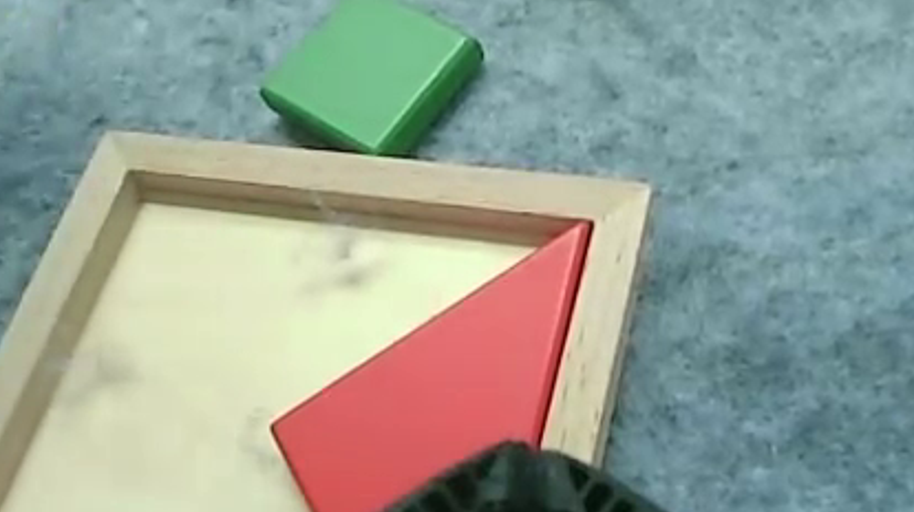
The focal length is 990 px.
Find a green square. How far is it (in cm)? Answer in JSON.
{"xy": [372, 78], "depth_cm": 21.0}
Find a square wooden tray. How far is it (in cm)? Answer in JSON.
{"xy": [115, 504], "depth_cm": 18.1}
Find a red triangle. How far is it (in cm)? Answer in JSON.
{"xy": [460, 387], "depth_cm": 17.3}
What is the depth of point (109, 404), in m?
0.191
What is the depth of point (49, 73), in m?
0.237
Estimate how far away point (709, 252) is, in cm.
18.7
